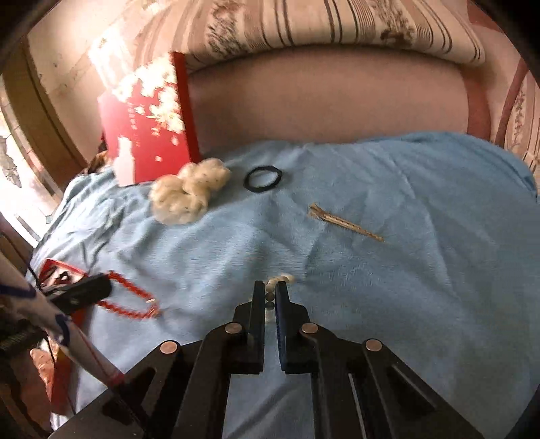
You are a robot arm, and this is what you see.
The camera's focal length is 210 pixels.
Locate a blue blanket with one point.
(388, 287)
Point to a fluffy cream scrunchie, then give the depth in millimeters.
(184, 196), 262 mm
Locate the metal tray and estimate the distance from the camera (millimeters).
I can't spot any metal tray.
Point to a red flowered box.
(149, 125)
